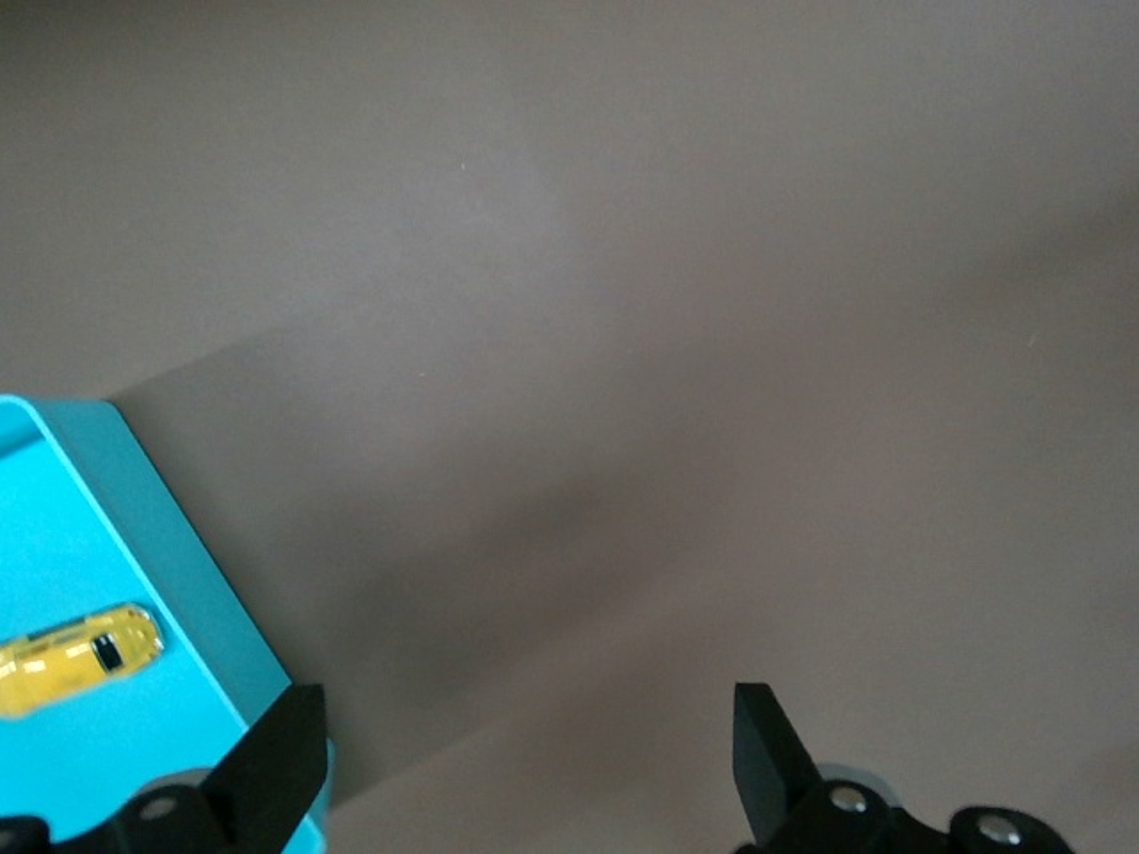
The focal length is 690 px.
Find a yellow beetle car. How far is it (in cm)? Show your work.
Pixel: (48, 666)
Edge pixels: (61, 626), (86, 689)
Apparent size = √((86 − 61)² + (689 − 626)²) = 68 px
Physical size ≈ 4.4 cm
Distance = focal length × physical size ÷ apparent size = 690 × 4.4 ÷ 68 = 44.6 cm
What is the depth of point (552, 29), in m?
0.45
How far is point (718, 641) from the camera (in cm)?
54.4
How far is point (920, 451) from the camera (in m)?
0.55
